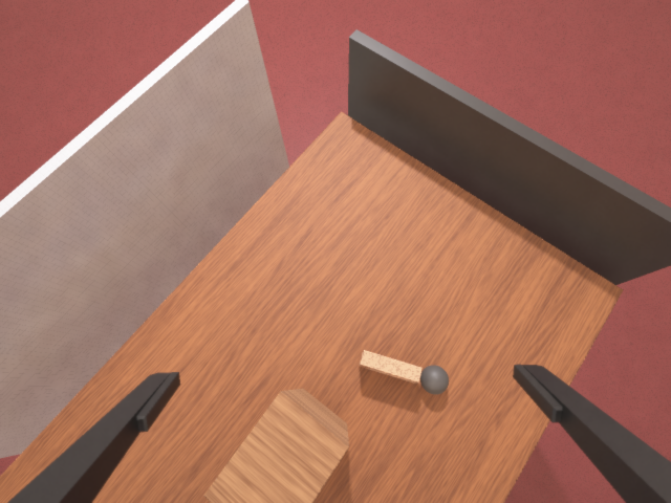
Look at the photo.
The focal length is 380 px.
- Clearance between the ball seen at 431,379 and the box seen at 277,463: 118 mm
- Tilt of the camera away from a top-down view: 19 deg
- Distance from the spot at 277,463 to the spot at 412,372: 241 mm
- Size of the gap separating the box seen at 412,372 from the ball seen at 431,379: 5 mm
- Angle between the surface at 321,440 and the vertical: 90 deg
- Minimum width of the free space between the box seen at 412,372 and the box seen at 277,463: 74 mm
